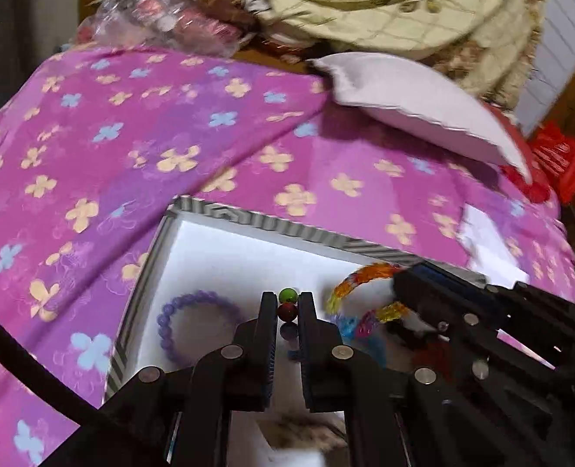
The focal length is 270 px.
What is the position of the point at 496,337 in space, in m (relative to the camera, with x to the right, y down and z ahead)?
(0.082, 0.041, 0.075)

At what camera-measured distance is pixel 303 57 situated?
57.4cm

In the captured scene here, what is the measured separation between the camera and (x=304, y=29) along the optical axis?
0.489m

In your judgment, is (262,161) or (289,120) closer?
(262,161)

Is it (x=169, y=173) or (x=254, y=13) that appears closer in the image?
(x=169, y=173)

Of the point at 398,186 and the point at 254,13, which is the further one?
the point at 254,13

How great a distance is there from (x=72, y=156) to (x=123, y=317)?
0.237 metres

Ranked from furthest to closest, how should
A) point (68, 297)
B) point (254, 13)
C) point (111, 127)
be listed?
1. point (254, 13)
2. point (111, 127)
3. point (68, 297)

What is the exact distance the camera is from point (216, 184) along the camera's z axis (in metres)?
0.265

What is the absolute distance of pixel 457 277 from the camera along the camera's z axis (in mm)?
120

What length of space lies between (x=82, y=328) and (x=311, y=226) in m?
0.208

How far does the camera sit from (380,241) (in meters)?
0.278

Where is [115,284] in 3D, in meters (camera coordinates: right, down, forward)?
(-0.142, 0.042, 0.185)

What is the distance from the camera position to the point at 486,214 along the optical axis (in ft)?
1.167

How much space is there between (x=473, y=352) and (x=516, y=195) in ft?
1.882

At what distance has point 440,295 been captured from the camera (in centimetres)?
10.9

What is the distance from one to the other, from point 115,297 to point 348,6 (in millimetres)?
806

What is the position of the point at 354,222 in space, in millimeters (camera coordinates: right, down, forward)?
(72, -12, 282)

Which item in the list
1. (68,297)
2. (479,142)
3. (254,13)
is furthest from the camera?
(254,13)

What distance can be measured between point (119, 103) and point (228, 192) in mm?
241

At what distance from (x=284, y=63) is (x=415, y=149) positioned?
0.382 m

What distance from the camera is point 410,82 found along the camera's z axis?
0.308m

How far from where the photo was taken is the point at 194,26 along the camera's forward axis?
0.462 m
